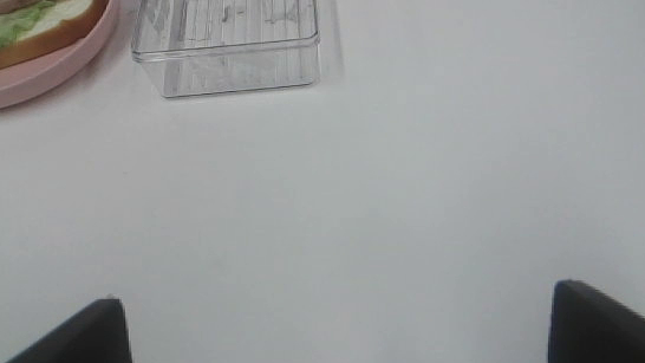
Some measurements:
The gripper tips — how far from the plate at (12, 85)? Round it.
About 40 cm from the plate at (12, 85).
